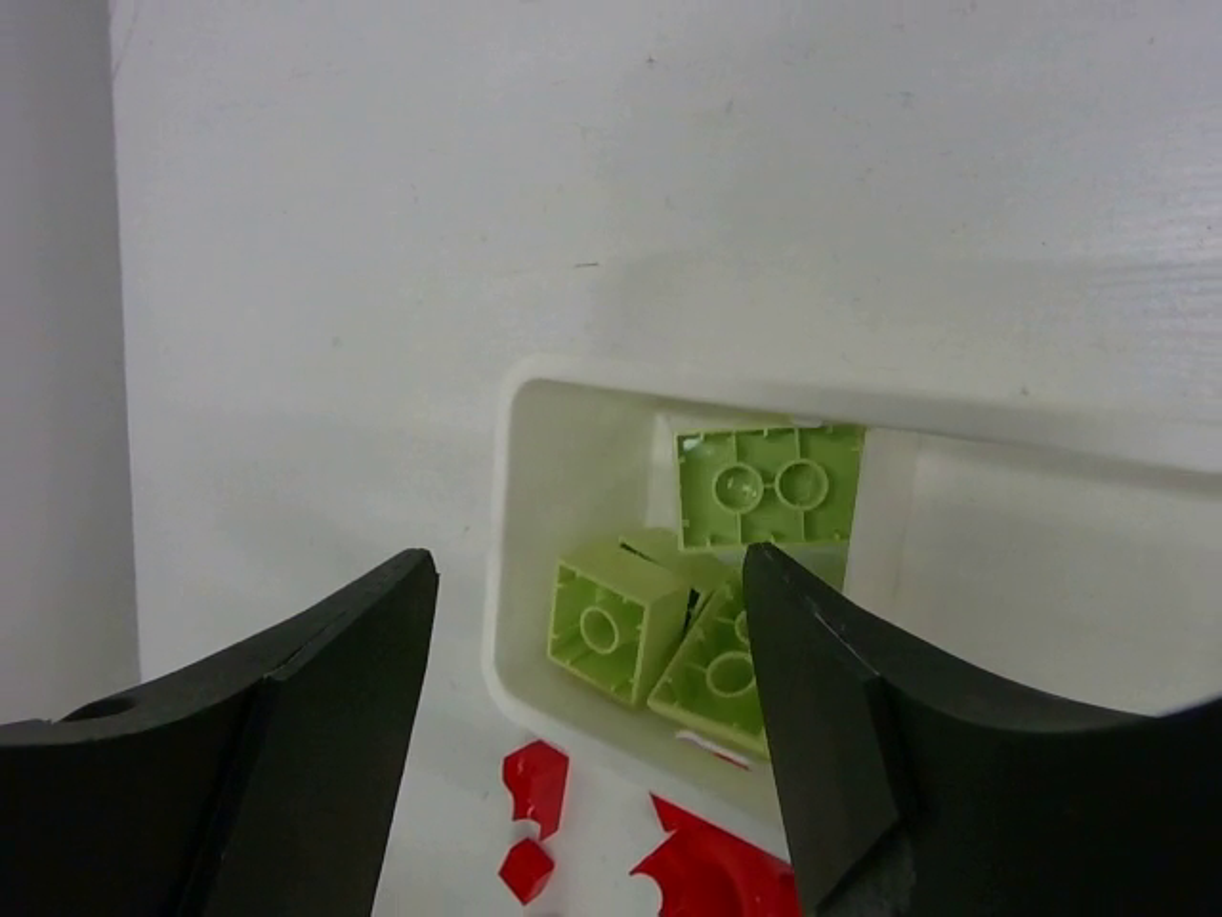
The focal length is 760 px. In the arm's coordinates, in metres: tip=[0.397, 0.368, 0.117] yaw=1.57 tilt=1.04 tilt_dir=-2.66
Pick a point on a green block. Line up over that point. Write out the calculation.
Green block: pixel (778, 486)
Spot straight below the gripper: (733, 536)
Gap right in the picture ≈ 0.013 m
Gap up in the picture ≈ 0.013 m
Picture right, in the arm's axes = (cos(yaw), sin(yaw)) = (cos(1.57), sin(1.57)) = (0.001, 1.000)
Picture up, in the arm's axes = (-sin(yaw), cos(yaw)) = (-1.000, 0.001)
Move = gap right * picture right + gap up * picture up = 0.013 * (0.001, 1.000) + 0.013 * (-1.000, 0.001) = (-0.013, 0.013) m
Target = tip + move = (0.397, 0.368) + (-0.013, 0.013) = (0.384, 0.381) m
Length of the move = sqrt((-0.013)^2 + 0.013^2) = 0.018 m
Lined up to begin with (within 0.02 m)? 0.018 < 0.02, so yes
